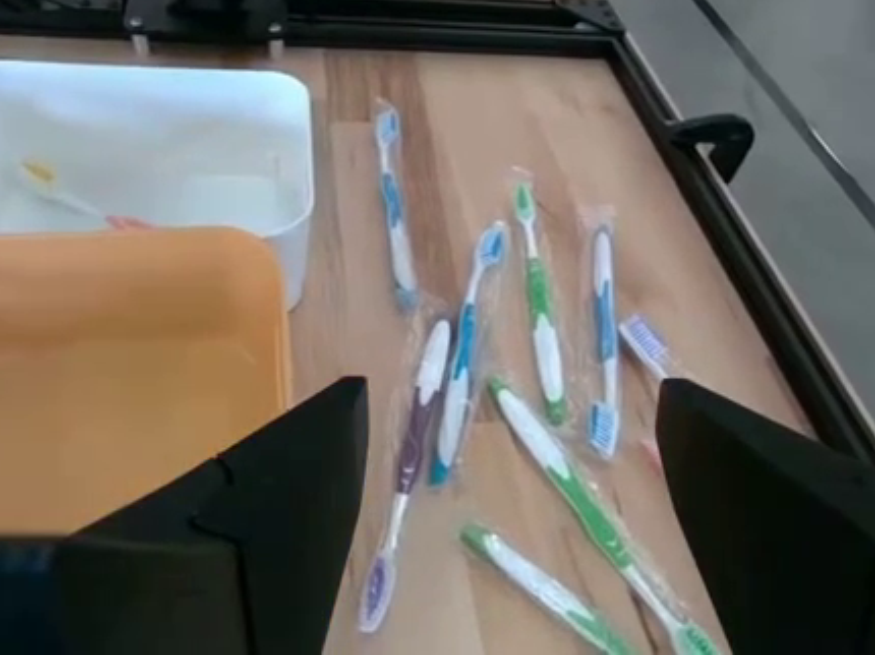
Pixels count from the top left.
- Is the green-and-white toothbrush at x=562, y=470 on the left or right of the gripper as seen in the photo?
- right
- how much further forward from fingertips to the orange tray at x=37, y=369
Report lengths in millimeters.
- 207 millimeters
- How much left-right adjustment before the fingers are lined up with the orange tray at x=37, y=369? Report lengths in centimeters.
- left: 22.4 centimeters
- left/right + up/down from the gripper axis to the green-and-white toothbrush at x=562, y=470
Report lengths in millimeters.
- right: 48 millimeters, then down: 154 millimeters
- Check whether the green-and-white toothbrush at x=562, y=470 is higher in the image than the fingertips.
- no
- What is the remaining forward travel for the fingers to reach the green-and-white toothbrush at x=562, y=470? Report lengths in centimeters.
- 19.7 centimeters
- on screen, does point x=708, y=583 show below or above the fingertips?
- below
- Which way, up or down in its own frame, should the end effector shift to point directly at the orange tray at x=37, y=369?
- down
